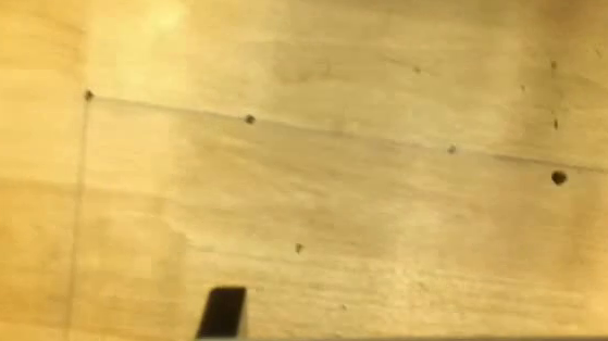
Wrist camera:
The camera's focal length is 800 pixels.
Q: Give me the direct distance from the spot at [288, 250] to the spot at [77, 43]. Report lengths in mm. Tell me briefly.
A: The distance is about 186 mm.
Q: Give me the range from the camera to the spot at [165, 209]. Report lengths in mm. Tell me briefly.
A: Looks like 512 mm.
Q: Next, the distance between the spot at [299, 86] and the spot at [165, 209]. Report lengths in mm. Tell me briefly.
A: approx 116 mm
